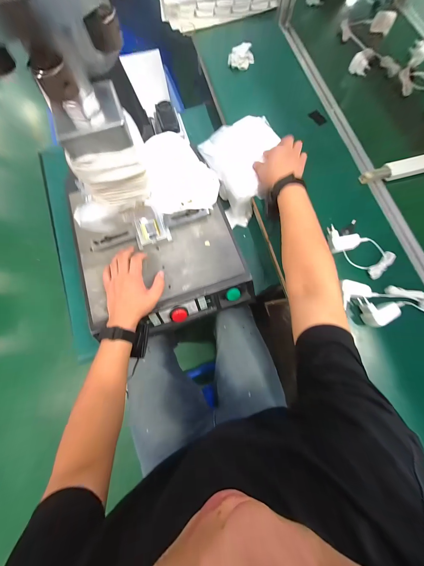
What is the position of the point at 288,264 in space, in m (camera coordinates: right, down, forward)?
(0.146, -0.034, 0.382)

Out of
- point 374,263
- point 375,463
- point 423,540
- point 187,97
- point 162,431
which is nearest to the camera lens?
point 423,540

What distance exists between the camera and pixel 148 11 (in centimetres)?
106.7

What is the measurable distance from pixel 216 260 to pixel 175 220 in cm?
13.6

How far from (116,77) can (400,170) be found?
0.709 m

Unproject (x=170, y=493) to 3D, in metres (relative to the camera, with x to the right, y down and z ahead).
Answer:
(-0.048, 0.244, 0.234)

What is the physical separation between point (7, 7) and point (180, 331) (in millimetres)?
1104

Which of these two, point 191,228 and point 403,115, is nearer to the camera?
point 191,228

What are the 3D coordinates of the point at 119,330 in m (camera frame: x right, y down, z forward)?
(-0.176, 0.090, 0.382)

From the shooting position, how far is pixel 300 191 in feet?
1.313

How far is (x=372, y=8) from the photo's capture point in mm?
742

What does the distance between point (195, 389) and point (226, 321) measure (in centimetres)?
23.0

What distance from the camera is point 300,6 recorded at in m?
0.737

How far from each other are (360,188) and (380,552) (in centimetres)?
65.3

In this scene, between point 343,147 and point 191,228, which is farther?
point 343,147

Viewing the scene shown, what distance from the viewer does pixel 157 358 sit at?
59.9 cm

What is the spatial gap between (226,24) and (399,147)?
0.737 meters

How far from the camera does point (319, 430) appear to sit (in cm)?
20.7

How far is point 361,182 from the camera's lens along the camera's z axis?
51.9 centimetres

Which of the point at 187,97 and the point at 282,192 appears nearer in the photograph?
the point at 282,192

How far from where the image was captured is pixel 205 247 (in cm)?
48.5

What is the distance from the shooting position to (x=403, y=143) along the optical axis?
0.702 metres

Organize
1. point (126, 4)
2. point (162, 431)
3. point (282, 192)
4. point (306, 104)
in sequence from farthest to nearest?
point (126, 4), point (306, 104), point (162, 431), point (282, 192)
